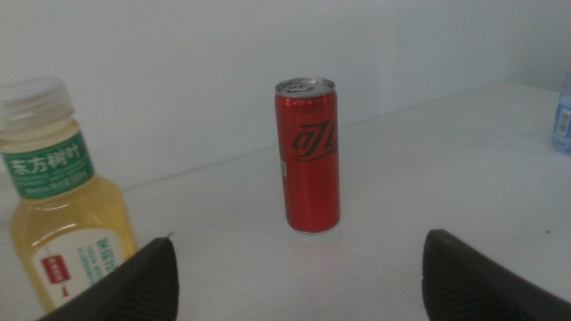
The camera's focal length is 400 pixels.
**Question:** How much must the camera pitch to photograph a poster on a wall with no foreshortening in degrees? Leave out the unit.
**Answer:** 26

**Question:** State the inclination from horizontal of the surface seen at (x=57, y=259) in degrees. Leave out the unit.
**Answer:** 89

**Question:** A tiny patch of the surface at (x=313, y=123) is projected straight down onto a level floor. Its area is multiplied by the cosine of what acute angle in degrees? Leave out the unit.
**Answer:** 89

